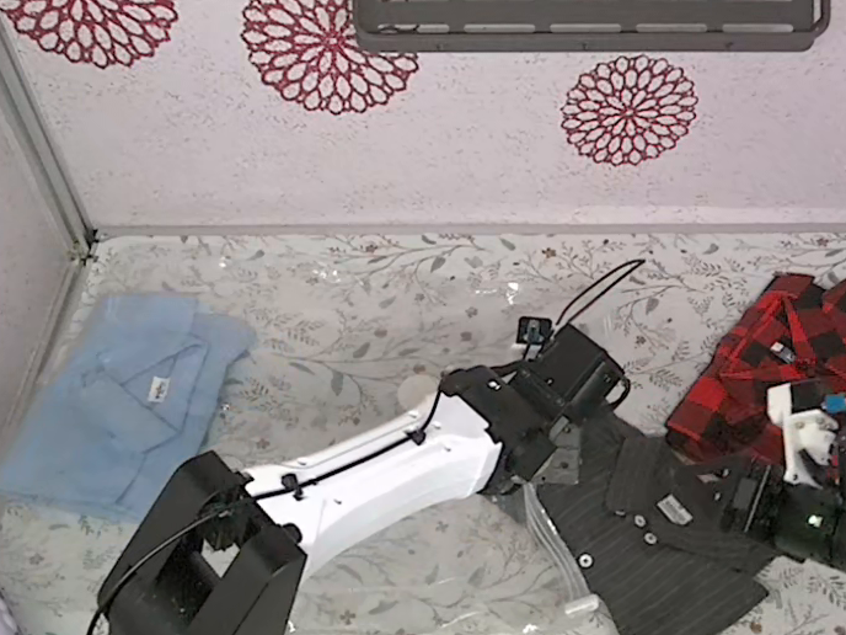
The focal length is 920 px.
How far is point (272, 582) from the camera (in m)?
0.47
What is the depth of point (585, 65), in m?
1.10
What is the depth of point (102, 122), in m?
1.13
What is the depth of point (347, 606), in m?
0.91
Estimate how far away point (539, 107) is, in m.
1.14
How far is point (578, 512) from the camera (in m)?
0.92
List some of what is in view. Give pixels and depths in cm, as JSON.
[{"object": "red black plaid shirt", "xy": [845, 327], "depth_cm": 108.9}]
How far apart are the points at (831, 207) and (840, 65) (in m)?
0.24
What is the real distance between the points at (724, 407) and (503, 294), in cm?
29.9
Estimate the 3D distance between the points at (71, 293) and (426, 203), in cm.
49.3
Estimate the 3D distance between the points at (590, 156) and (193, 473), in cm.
81.7
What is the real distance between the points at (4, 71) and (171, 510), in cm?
76.4
